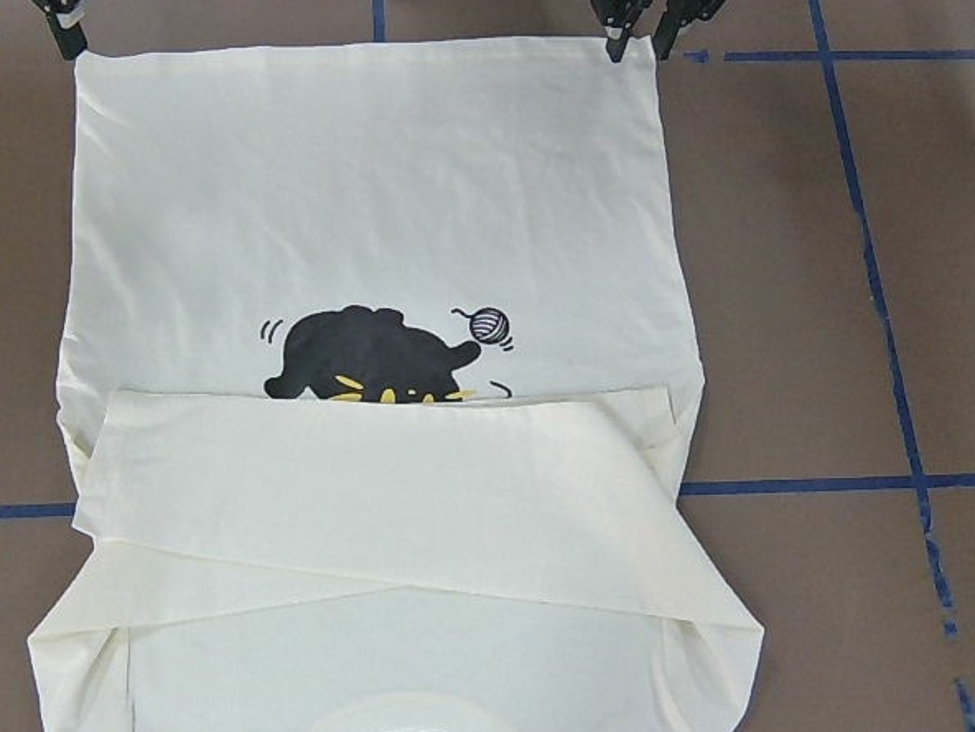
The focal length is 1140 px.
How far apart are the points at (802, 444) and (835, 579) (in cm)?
10.6
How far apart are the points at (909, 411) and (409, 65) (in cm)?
50.5
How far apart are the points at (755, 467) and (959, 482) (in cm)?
15.7
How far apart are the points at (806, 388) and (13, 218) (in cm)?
64.5
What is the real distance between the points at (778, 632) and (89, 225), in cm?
61.0
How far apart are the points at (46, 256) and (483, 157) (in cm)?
36.4
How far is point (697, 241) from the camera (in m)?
0.937
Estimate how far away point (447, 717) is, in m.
0.769
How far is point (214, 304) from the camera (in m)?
0.887
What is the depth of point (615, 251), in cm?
92.6
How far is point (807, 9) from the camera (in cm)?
105.2
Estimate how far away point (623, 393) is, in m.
0.872
